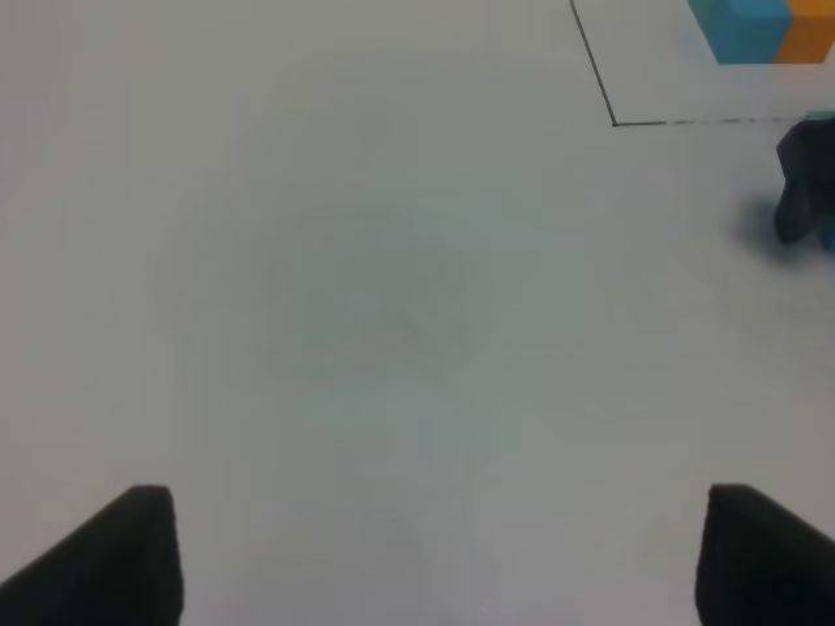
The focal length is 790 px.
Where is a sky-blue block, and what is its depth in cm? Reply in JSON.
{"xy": [746, 31], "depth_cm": 53.8}
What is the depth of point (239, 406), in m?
0.384
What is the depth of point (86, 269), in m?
0.431
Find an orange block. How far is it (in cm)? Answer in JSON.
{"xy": [810, 38], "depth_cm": 54.1}
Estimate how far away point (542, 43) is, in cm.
55.5
